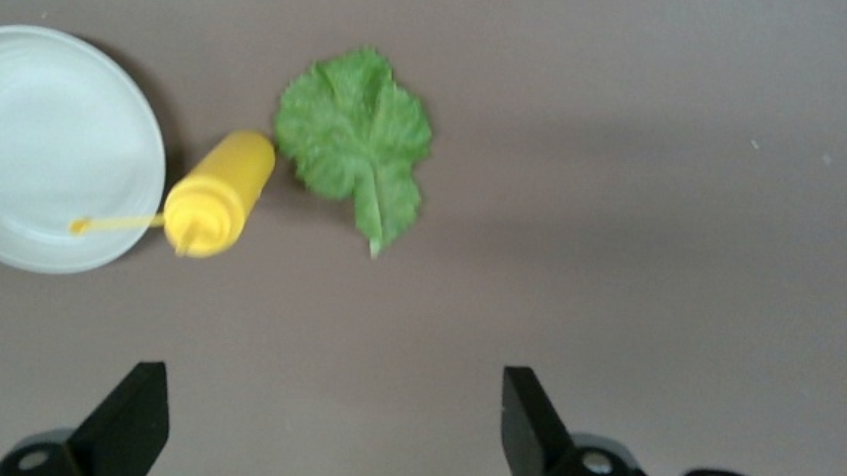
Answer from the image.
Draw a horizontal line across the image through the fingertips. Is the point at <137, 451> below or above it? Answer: Below
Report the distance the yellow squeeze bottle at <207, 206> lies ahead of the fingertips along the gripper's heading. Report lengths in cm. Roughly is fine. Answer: 17 centimeters
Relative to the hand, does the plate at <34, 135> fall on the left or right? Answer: Left
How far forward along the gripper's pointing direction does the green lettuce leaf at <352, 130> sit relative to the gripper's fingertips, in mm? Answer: 301 millimeters
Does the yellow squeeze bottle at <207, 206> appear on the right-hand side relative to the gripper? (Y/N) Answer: N
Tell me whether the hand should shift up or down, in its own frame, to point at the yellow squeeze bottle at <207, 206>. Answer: Up
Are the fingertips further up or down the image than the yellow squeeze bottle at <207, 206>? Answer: Down
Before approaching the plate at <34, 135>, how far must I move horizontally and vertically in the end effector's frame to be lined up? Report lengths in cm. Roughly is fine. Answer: Left 27 centimeters, up 5 centimeters
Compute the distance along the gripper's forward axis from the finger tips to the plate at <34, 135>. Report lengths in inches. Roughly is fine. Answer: 12 inches
